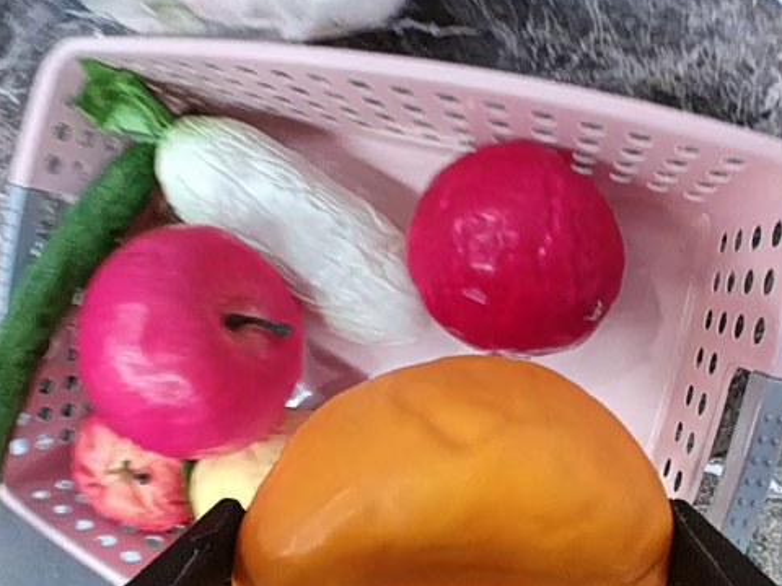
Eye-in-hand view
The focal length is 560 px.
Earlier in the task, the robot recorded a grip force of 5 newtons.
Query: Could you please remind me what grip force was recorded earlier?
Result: 5 newtons
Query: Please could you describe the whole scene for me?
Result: A pink plastic basket with small holes in its sides sits on a dark, marbled surface and contains several fruit- and vegetable-like items, including a white one with a green top and some round red and pink ones. In the foreground, black gripper fingers are on either side of a shiny orange item. Part of a pale object can also be seen beyond the basket at the top.
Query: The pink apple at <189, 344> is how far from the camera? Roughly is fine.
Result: 140 millimetres
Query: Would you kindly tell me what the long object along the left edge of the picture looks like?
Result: It looks like a long green cucumber.
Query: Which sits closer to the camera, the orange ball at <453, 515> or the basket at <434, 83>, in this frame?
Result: The orange ball
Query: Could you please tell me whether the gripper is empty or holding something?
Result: The gripper is holding a large, glossy orange item between its black fingers.
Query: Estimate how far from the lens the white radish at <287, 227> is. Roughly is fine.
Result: 193 millimetres
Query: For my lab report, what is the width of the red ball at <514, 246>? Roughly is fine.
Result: 66 millimetres
